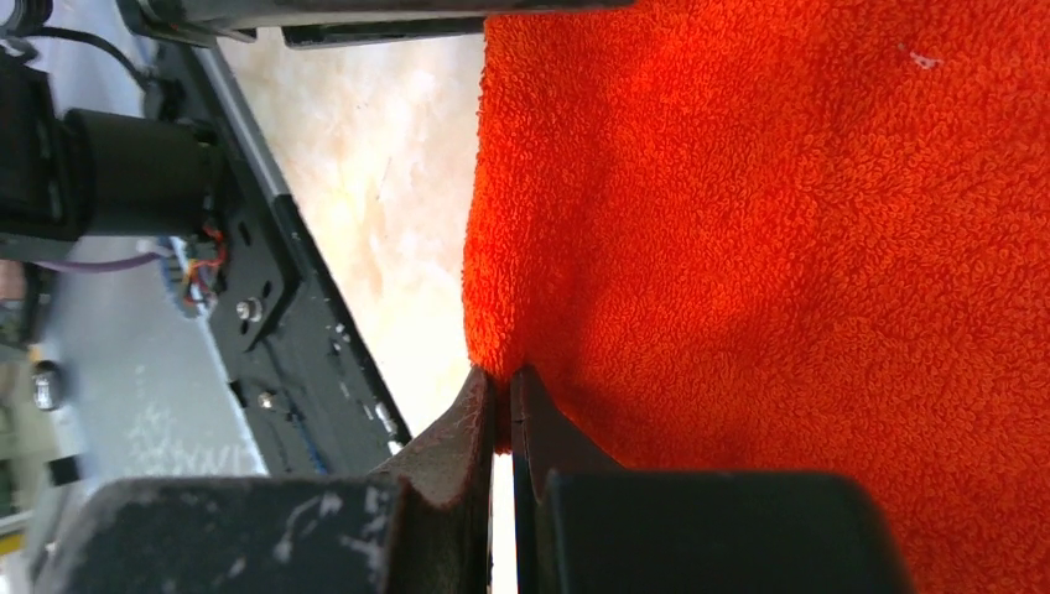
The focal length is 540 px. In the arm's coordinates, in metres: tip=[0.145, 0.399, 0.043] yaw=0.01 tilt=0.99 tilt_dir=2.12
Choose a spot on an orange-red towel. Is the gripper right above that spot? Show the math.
Orange-red towel: pixel (768, 248)
Spot straight below the gripper: (572, 359)
Error right in the image ~ 0.061 m
Error up in the image ~ 0.034 m
Image right, in the arm's axes = (cos(yaw), sin(yaw)) = (cos(0.01), sin(0.01)) = (1.000, 0.010)
Image up, in the arm's axes = (-sin(yaw), cos(yaw)) = (-0.010, 1.000)
Move = error right * image right + error up * image up = 0.061 * (1.000, 0.010) + 0.034 * (-0.010, 1.000) = (0.061, 0.035) m
Target = tip + move = (0.145, 0.399) + (0.061, 0.035) = (0.206, 0.434) m
Distance to move = sqrt(0.061**2 + 0.035**2) = 0.070 m
Lined up (within 0.02 m)? 0.070 >= 0.02, so no
